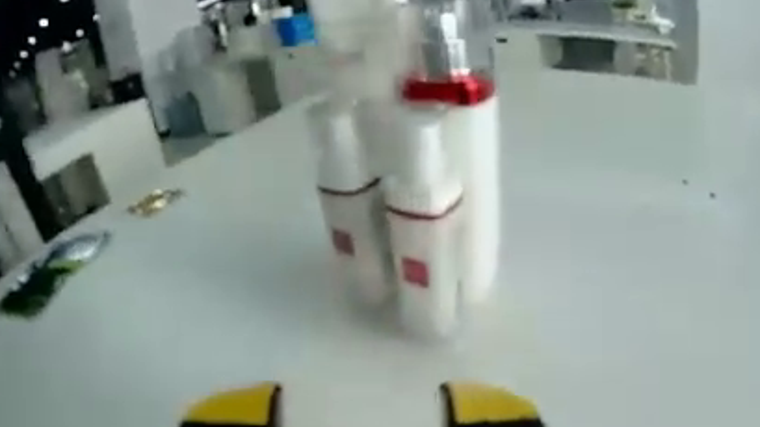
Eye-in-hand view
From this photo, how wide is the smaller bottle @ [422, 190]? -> Best guess: 2.9 cm.
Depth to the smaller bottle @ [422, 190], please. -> 15.1 cm.
